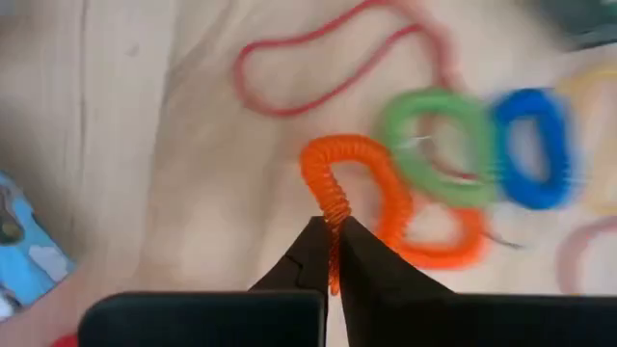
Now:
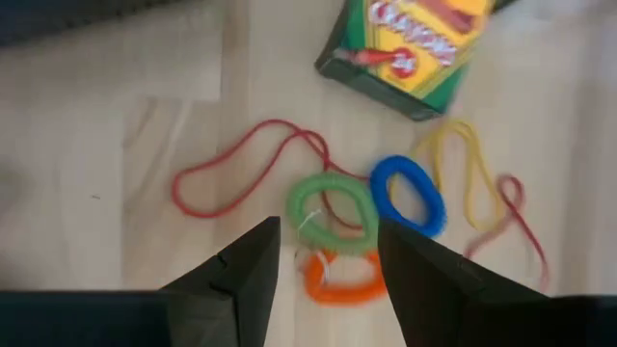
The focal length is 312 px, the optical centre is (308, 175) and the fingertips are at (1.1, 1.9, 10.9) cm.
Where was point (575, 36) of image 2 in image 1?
out of view
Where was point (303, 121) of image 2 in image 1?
[425, 11]
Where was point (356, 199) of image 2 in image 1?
[469, 135]
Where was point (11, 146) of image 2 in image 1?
out of view
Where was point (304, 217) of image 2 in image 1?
[401, 141]
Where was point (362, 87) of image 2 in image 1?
out of view
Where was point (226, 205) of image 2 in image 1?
[302, 104]
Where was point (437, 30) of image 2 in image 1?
out of view
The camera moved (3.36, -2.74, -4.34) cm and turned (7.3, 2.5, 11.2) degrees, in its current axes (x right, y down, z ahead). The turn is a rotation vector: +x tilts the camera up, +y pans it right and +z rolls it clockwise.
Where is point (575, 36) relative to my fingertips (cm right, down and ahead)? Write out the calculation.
In image 1: out of view, so can't triangulate
Depth by eye: about 22.8 cm
Right of the camera: about 19.7 cm
Down from the camera: about -10.3 cm
Offset = (right, down, depth) - fingertips = (19.7, -10.3, 22.8) - (1.1, 1.9, 10.9) = (18.6, -12.2, 11.9) cm
Between the fingers? no
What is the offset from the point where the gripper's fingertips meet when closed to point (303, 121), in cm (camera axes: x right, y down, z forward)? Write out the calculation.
In image 1: (425, 11)
Lens distortion: small
With the camera's turn undone = (425, 11) rotated by (-7.3, -2.5, -11.2) degrees = (376, 44)
Shift in y = 44 - 121 = -77 px
Pixels from centre = 44 - 175 = -131 px
Depth = (focal length * move down - pixels from centre * move ahead) / shift = (312 * (-2.74) - (-131) * (-4.34)) / (-77) = (-854.88 - 568.54) / (-77) = -1423.42 / (-77) = 18.5 cm
Right of the camera = (x - centre x) * depth / focal length = (303 - 308) * 18.5 / 312 = -0.3 cm
Down from the camera = (y - centre y) * depth / focal length = (121 - 175) * 18.5 / 312 = -3.2 cm
Offset = (right, down, depth) - fingertips = (-0.3, -3.2, 18.5) - (1.1, 1.9, 10.9) = (-1.4, -5.1, 7.6) cm
Between the fingers? no
